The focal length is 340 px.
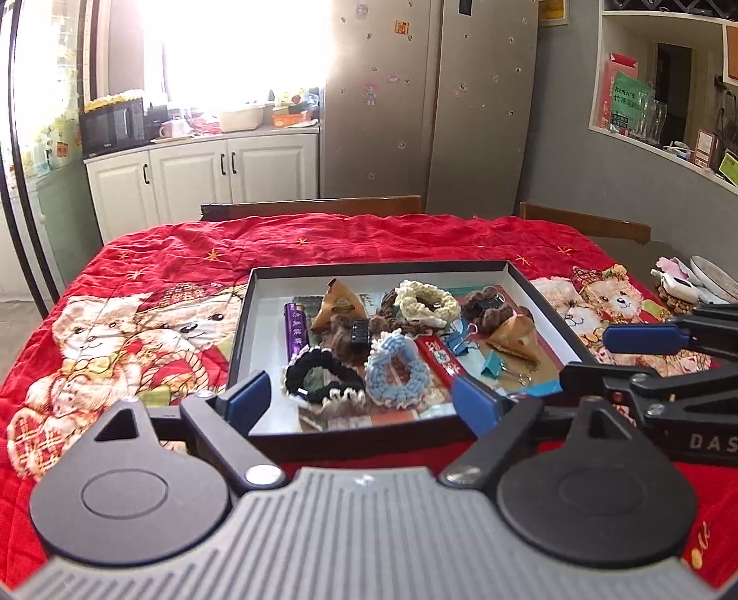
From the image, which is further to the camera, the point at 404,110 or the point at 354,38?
the point at 404,110

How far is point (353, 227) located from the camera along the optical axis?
0.547 m

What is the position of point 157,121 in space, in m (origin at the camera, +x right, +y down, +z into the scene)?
(-1.153, -0.954, 1.469)

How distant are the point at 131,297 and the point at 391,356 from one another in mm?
343

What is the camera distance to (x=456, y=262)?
0.407 meters

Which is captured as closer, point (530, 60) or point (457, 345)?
point (457, 345)

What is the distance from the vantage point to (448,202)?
1.451m

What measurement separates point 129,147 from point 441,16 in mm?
1620

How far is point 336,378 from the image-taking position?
0.892 ft

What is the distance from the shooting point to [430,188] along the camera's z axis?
1.406 m

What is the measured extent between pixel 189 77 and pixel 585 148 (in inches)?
84.37

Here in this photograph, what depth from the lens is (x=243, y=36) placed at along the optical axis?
4.958ft

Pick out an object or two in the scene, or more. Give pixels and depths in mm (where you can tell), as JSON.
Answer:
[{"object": "cream scrunchie", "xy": [427, 299]}, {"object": "fridge", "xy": [428, 105], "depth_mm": 1214}, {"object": "dish", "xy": [715, 279]}, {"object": "shallow black box", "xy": [248, 295], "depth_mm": 334}, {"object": "purple bar", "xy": [295, 329], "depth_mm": 316}, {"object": "blue scrunchie", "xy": [394, 369], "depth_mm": 287}]

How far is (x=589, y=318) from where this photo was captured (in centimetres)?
38.3

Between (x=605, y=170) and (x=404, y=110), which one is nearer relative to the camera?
(x=605, y=170)

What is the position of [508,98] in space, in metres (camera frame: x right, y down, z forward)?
(0.622, -0.846, 1.224)

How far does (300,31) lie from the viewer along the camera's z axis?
1.547 m

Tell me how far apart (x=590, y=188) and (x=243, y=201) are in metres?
1.620
